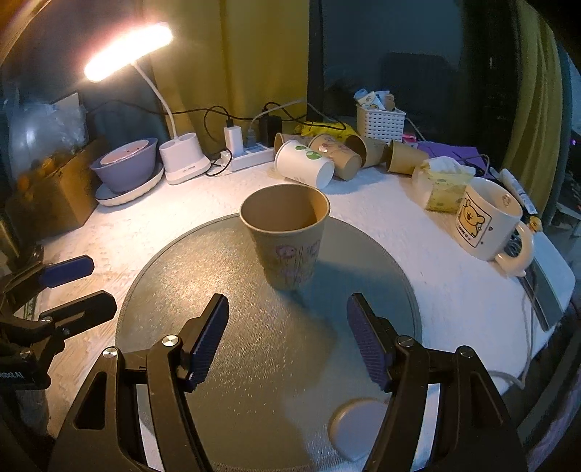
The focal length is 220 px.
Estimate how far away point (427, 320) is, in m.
0.177
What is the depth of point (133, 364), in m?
0.061
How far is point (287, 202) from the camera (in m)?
0.206
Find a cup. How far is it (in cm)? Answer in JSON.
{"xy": [287, 235], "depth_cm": 15.7}
